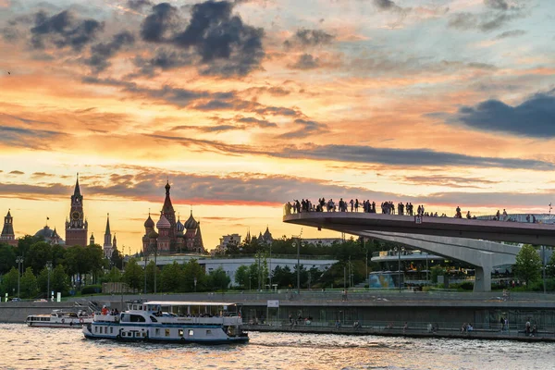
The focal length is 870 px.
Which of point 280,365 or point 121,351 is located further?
point 121,351

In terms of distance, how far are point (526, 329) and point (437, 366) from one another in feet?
72.9

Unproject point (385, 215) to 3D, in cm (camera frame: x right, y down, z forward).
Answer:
(985, 275, 7994)

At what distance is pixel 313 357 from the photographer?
66250mm

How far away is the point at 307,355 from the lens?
222 feet

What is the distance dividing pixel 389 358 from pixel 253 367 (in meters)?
10.3

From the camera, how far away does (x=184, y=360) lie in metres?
67.9

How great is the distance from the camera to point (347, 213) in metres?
79.3

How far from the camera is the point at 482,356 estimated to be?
64.9 m

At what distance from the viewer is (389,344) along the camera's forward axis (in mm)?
75625

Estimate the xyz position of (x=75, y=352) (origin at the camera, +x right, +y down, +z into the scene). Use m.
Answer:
(-17.27, 14.35, 74.75)

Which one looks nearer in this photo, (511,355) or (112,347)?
(511,355)

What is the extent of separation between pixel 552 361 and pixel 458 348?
11.2m

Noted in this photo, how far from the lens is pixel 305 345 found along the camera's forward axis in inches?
2980

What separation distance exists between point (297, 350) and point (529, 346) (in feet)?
62.9

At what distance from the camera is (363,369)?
58.6 metres

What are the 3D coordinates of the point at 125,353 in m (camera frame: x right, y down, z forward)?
(-12.71, 14.10, 73.06)

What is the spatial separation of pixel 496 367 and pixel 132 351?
31.4 meters

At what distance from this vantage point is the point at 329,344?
76.3 metres

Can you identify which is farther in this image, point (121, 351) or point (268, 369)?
point (121, 351)

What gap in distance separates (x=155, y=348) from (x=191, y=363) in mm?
12577
